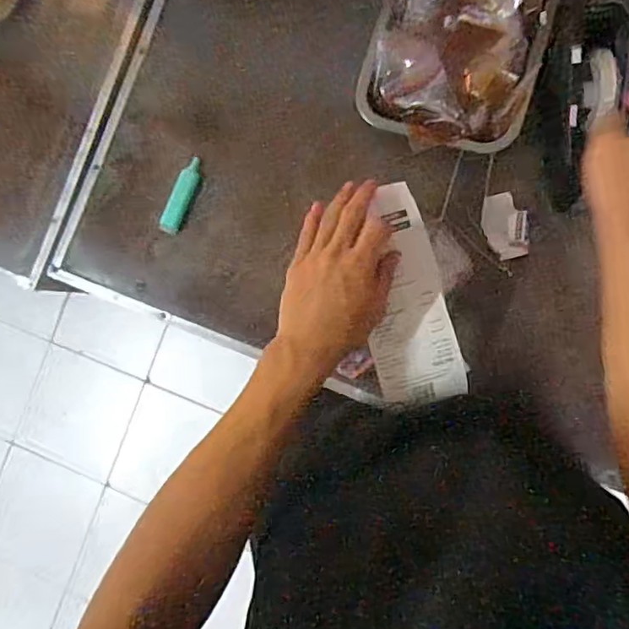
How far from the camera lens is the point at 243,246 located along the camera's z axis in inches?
28.66

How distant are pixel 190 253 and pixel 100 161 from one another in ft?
0.56

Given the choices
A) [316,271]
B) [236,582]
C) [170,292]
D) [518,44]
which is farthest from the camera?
[170,292]

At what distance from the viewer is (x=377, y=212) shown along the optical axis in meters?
0.54

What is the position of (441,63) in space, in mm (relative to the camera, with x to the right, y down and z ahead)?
(145, -286, 644)

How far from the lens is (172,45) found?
2.441ft

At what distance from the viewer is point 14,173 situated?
0.82 m

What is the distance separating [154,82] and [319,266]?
41.8 centimetres

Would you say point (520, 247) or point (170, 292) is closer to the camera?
point (520, 247)

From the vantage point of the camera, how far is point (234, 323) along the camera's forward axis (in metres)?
0.73

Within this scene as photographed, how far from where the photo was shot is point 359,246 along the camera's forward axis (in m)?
0.49

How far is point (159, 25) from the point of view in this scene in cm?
74.5

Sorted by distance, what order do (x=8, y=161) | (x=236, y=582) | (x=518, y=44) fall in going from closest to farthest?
(x=236, y=582) → (x=518, y=44) → (x=8, y=161)

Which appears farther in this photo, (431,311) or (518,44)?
(518,44)

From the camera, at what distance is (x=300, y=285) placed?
19.33 inches

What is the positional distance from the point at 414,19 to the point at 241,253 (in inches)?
13.72

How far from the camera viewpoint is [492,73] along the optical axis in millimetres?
640

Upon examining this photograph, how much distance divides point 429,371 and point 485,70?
35.9 centimetres

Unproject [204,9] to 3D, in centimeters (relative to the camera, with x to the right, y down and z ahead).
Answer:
(-14.3, -39.9, 74.2)

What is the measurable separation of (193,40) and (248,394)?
51.4cm

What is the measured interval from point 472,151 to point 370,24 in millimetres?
200

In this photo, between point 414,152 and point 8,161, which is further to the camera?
point 8,161

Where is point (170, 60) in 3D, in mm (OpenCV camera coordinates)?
(-187, -332, 743)
